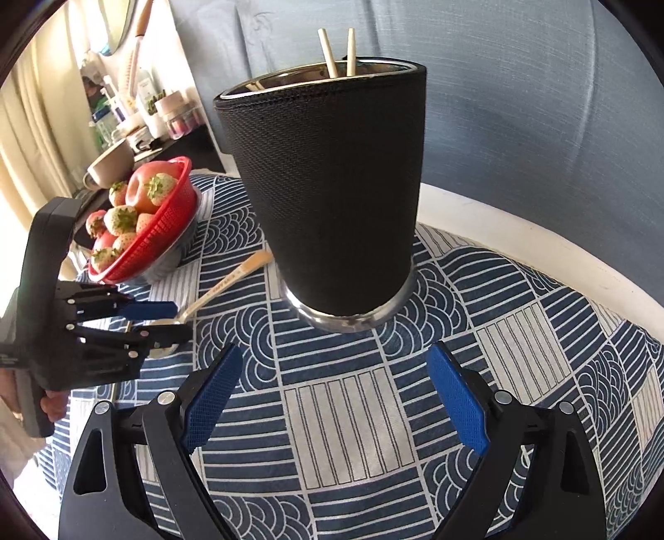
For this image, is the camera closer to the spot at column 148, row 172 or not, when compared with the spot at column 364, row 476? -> No.
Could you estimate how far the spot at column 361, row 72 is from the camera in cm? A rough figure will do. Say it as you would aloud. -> Twelve centimetres.
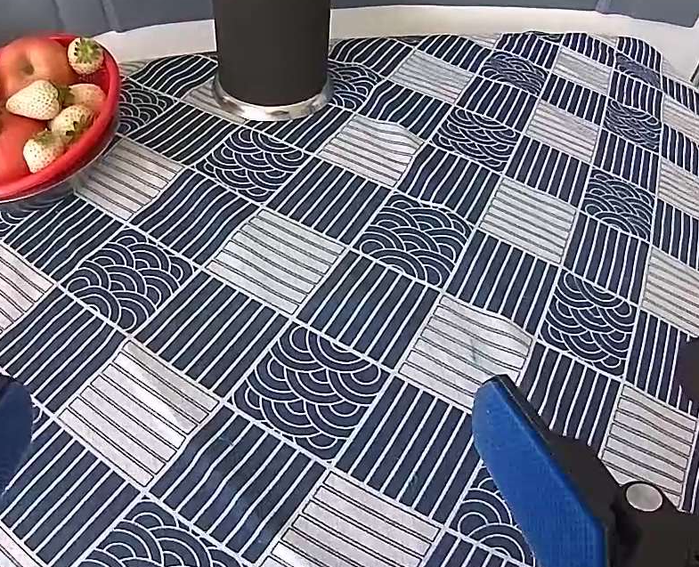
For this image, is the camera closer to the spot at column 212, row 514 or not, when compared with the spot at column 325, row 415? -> Yes.
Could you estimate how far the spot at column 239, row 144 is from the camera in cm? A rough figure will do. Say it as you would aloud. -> Forty-six centimetres.
